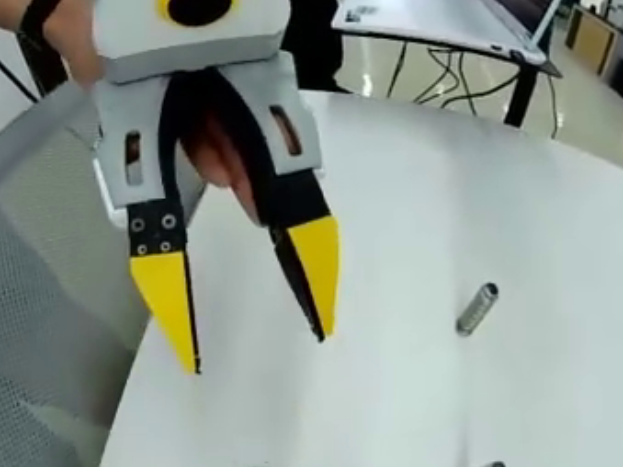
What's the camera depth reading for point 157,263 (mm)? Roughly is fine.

135 mm

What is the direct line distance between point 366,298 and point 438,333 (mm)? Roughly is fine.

66 mm

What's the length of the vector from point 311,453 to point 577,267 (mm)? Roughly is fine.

347 mm

